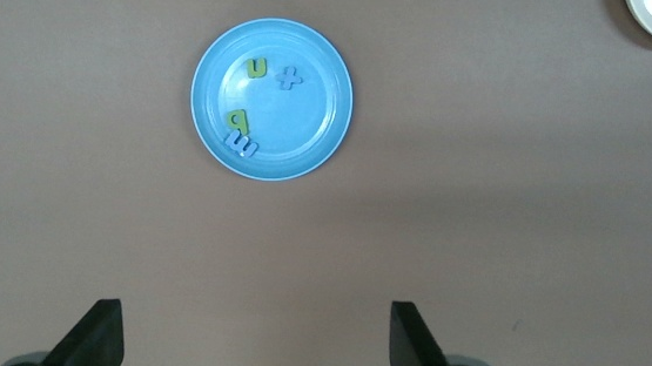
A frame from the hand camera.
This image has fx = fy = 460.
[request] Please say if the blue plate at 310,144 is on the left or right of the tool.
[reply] right
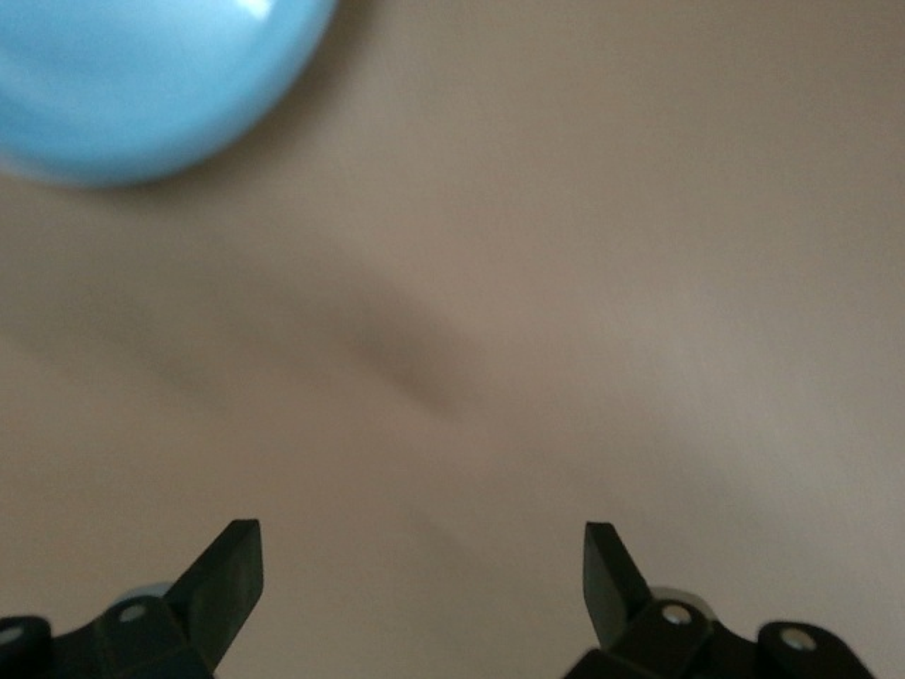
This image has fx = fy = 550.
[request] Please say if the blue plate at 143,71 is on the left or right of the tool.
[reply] left
